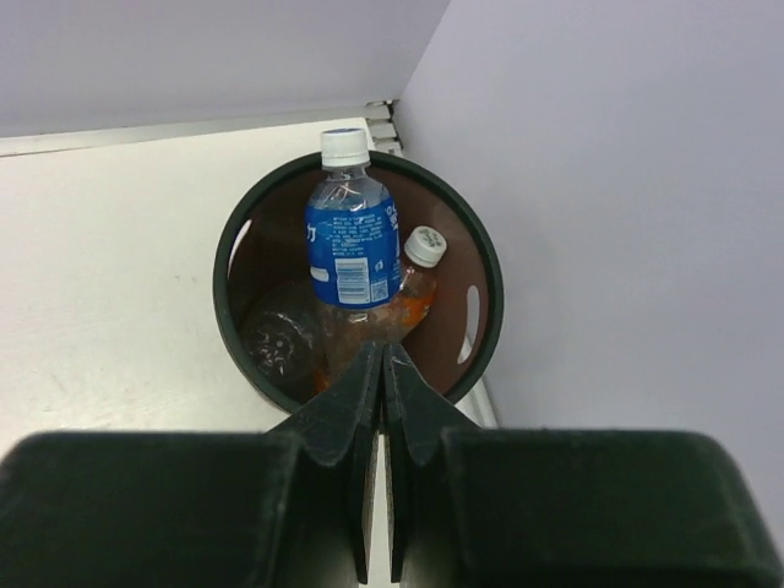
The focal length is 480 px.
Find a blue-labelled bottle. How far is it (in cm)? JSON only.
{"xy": [352, 235], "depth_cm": 30.8}
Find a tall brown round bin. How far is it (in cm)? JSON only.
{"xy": [260, 256], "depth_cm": 33.7}
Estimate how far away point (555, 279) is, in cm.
47.5
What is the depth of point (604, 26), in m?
0.36
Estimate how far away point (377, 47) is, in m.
0.56
